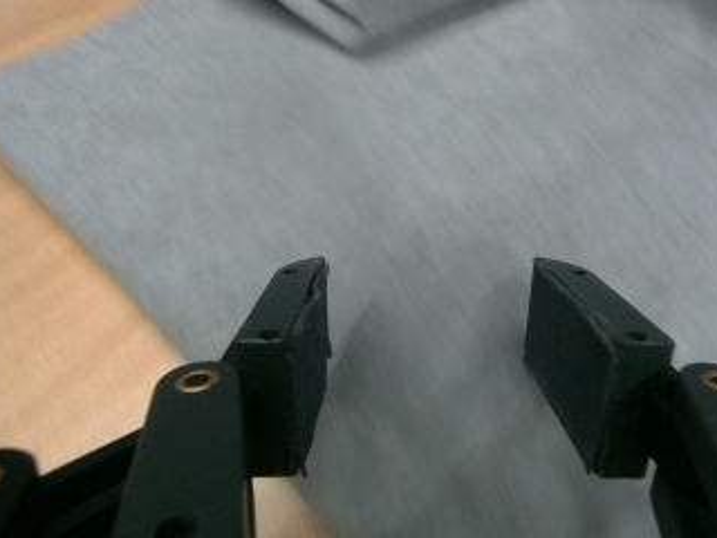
[INFO] distance from camera to pixel [507, 384]: 9.5 cm
[INFO] pixel [411, 245] depth from viewpoint: 12.0 cm
[INFO] 3D distance between pixel [525, 137] and pixel [507, 384]: 8.8 cm
[INFO] 3D dist pixel [411, 30] to pixel [541, 108]: 5.9 cm
[INFO] pixel [411, 30] distance to camera: 17.8 cm
[INFO] lens-to-pixel [541, 108] distance: 15.4 cm
